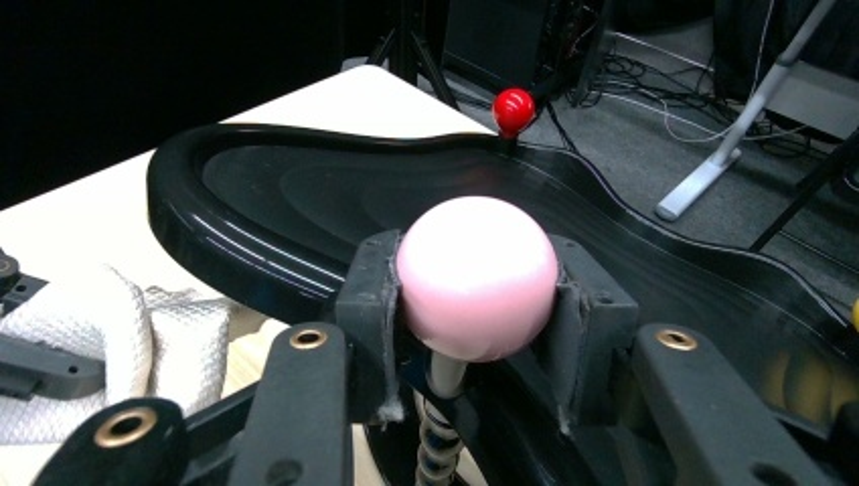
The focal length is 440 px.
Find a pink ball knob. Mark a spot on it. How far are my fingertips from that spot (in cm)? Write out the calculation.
Where the fingertips would meet: at (463, 268), depth ~ 11.2 cm
Pink ball knob: at (475, 274), depth ~ 7.5 cm
Ahead = object depth - fingertip depth = 7.5 - 11.2 = -3.7 cm
Right of the fingertips ~ -0.1 cm
Down from the fingertips ~ -0.1 cm
Straight-line distance = sqrt(ahead**2 + right**2 + down**2) = sqrt((-3.7)**2 + (-0.1)**2 + (-0.1)**2) = 3.7 cm
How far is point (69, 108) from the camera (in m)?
0.94
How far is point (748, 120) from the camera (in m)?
1.36
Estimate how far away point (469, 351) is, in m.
0.08
